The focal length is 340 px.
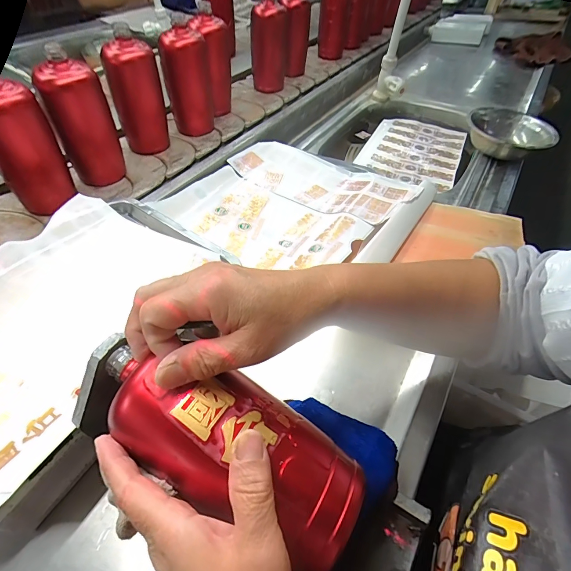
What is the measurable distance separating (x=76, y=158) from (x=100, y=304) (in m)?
0.304

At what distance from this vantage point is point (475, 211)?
555 mm

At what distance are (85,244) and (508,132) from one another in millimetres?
798

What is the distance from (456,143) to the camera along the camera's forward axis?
2.655 feet

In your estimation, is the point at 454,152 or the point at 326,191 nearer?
the point at 326,191

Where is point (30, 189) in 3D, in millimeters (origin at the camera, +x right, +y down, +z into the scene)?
(-368, -139, 489)

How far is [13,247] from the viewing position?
408 mm

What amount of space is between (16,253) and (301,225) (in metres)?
0.376

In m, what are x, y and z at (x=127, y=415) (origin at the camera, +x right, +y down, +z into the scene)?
(-0.100, 0.082, 0.215)

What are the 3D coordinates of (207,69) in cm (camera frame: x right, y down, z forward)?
(-15.1, -42.2, 66.0)

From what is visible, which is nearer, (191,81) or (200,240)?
(200,240)

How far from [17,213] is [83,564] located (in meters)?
0.483

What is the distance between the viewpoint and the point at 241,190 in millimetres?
598

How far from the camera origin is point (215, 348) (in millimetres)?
199

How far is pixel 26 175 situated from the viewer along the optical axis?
0.474 m

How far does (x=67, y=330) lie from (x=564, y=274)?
444 millimetres

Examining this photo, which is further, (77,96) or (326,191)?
(326,191)

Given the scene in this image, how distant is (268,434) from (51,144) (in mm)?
507

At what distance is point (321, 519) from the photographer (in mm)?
202

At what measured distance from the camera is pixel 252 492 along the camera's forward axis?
0.559 ft

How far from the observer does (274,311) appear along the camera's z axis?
0.654 feet

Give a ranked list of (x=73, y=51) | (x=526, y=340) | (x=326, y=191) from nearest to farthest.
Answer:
(x=526, y=340) → (x=326, y=191) → (x=73, y=51)

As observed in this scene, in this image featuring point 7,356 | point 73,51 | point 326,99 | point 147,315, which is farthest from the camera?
point 73,51
